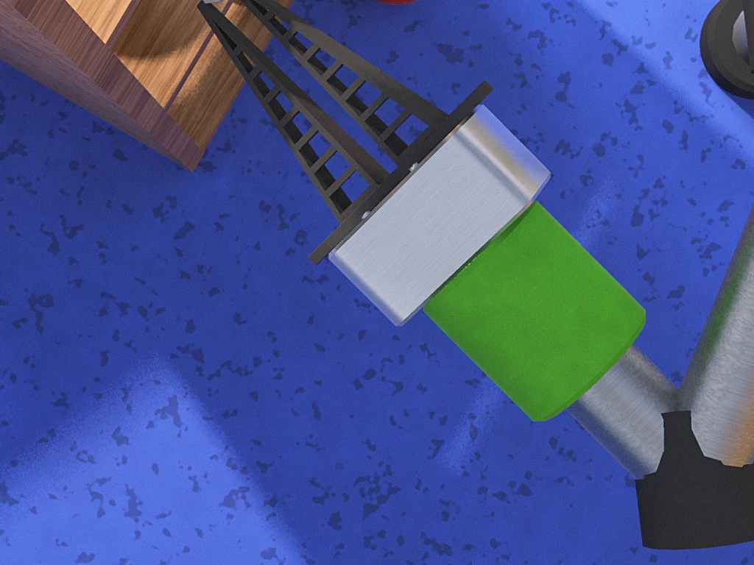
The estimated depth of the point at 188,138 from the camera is 106.1 cm.
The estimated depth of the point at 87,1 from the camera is 73.1 cm.
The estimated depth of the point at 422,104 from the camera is 77.6 cm.
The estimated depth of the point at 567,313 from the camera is 75.8 cm.
